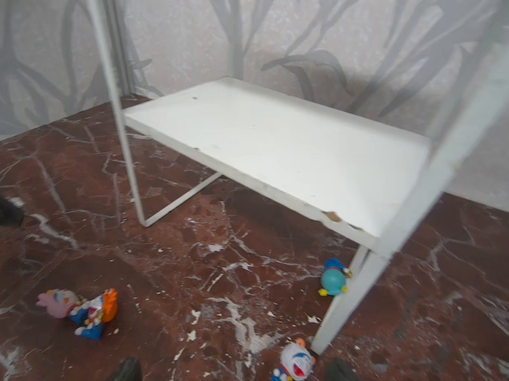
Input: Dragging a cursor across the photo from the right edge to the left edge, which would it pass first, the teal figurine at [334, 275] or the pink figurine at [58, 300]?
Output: the teal figurine
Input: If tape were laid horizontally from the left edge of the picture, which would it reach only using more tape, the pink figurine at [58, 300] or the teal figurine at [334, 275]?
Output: the teal figurine
